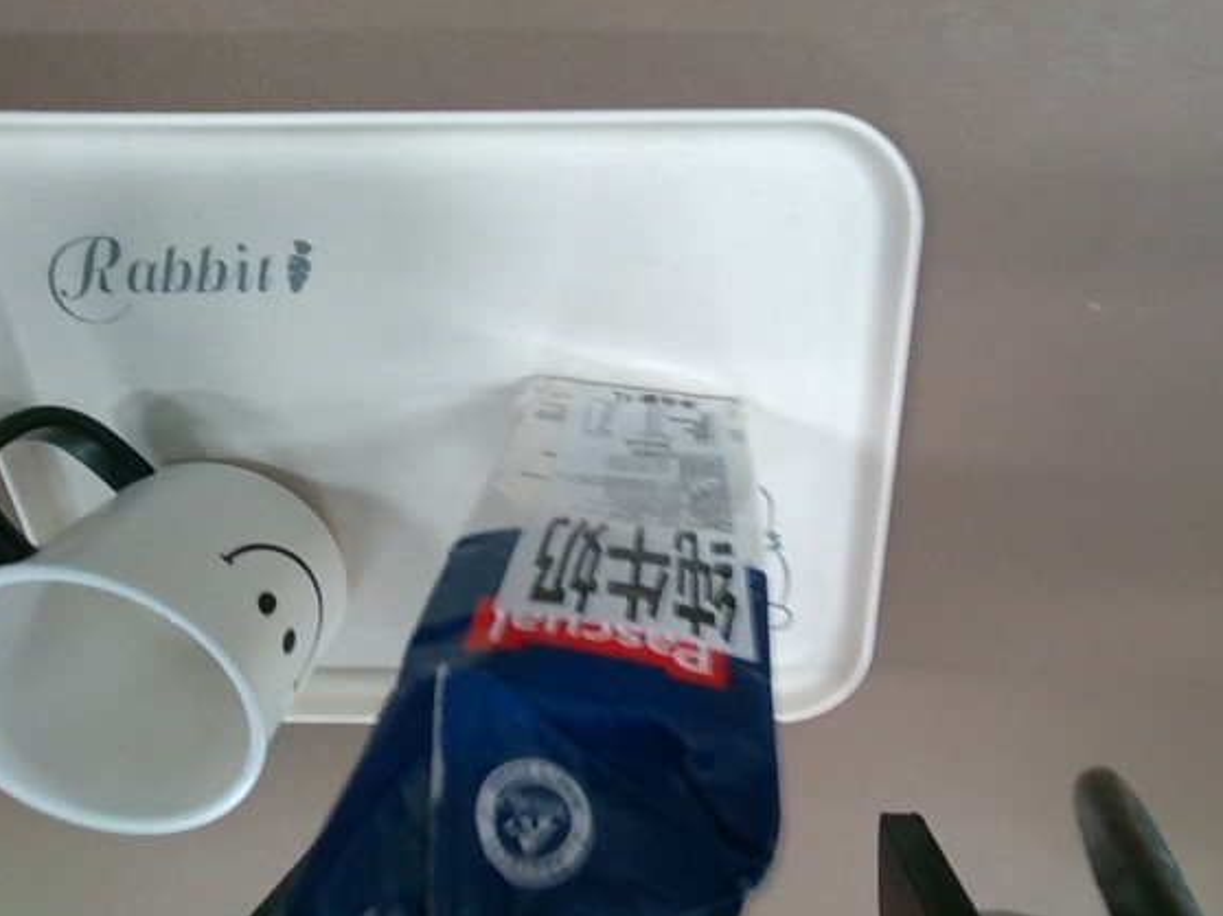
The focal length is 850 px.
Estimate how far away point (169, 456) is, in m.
0.30
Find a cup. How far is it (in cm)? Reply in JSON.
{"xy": [150, 638], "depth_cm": 28.8}
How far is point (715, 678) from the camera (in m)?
0.15
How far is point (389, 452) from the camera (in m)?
0.30
